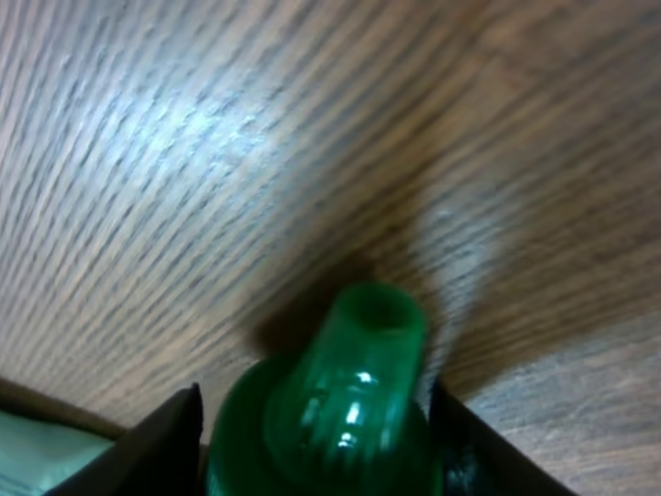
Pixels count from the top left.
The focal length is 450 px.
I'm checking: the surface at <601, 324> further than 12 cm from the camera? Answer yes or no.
no
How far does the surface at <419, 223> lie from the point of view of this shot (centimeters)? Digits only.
7.0
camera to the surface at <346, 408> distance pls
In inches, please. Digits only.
2.9
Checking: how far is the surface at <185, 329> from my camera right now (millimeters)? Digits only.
104
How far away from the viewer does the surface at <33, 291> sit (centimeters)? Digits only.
11.1
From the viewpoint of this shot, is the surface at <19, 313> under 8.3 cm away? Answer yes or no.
no
